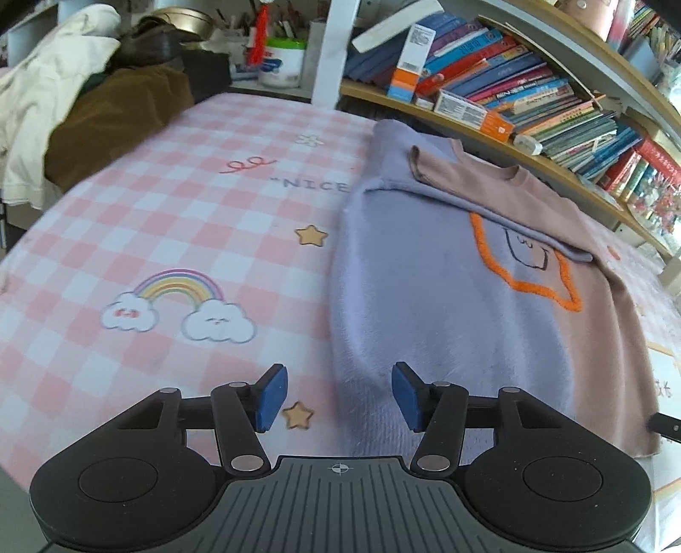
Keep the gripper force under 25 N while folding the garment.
Question: Between the pink checked bed cover at 170,212 and the bookshelf at 532,97, which is nearer the lens?
Answer: The pink checked bed cover

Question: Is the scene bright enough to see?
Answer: Yes, the scene is well lit and the main objects are easy to see.

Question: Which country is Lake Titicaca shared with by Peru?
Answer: Peru shares Lake Titicaca with Bolivia.

Question: the fuzzy sweater at 447,306 or pixel 437,47 nearer to camera
Answer: The fuzzy sweater at 447,306

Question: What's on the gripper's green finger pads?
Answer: The finger pads are blue, not green.

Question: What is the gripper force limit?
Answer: The gripper force must stay under 25 N.

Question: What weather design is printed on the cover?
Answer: A rainbow between two clouds

